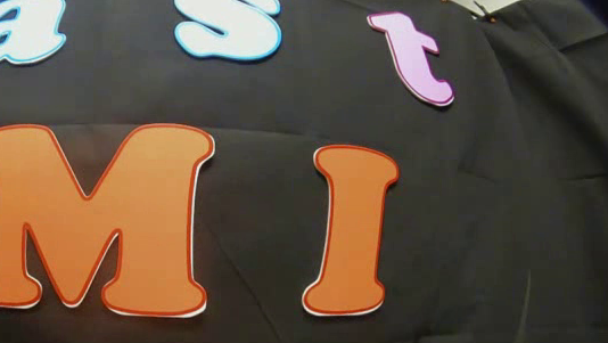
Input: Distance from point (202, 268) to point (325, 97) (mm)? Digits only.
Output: 344
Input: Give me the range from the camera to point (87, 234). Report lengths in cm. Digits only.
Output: 39.8
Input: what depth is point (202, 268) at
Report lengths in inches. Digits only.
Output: 17.4
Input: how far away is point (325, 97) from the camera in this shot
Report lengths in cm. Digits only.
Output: 56.8
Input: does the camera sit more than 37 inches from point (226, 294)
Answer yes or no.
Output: No
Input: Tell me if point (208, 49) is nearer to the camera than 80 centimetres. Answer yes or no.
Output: Yes
